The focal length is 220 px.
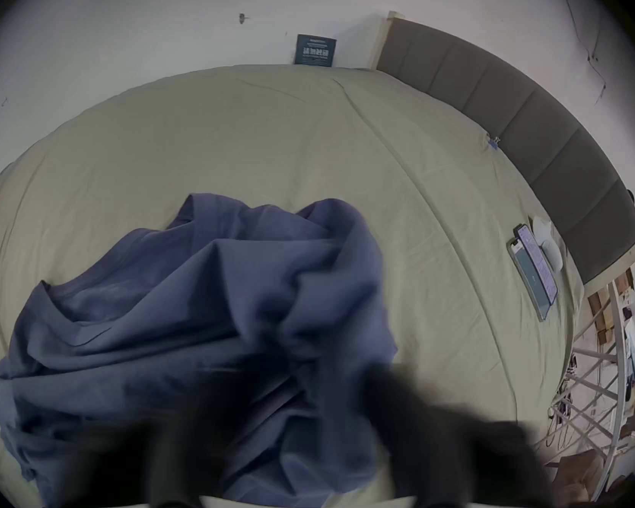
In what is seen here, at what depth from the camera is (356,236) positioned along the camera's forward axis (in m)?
0.149

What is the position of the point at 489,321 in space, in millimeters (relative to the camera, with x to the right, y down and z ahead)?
(198, 74, 190)

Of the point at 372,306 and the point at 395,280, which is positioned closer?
the point at 372,306

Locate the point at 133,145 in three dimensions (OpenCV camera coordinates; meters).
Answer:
(-0.250, -0.154, 0.202)

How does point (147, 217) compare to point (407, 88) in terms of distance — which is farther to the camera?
point (407, 88)

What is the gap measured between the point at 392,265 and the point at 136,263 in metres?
0.215

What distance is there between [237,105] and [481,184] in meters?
0.463

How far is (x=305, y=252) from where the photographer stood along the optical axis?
0.138 meters

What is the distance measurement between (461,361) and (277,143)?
12.31 inches

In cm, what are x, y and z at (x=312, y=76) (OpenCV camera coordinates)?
(-0.7, -47.0, 45.1)

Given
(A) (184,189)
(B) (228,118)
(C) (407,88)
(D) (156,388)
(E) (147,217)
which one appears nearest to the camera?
(D) (156,388)

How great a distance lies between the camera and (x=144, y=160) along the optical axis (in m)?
0.191

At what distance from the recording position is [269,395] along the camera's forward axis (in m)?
0.106

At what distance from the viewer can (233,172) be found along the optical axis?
205mm

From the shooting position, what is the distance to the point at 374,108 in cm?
37.7

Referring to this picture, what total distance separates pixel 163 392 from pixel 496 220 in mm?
472

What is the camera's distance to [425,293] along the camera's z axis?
185 mm

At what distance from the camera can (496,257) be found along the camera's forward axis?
246 mm

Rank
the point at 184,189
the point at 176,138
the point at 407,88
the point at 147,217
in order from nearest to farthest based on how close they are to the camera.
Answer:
the point at 147,217 < the point at 184,189 < the point at 176,138 < the point at 407,88

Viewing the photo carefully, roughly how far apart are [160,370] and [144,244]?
91mm

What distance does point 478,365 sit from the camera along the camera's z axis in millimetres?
161

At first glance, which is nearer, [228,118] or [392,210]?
[392,210]

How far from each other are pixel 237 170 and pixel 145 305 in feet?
0.526
